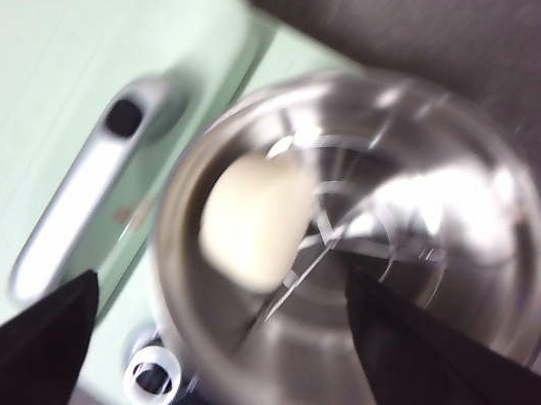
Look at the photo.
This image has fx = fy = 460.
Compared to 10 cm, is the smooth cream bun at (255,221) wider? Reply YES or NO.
NO.
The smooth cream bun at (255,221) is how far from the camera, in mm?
203
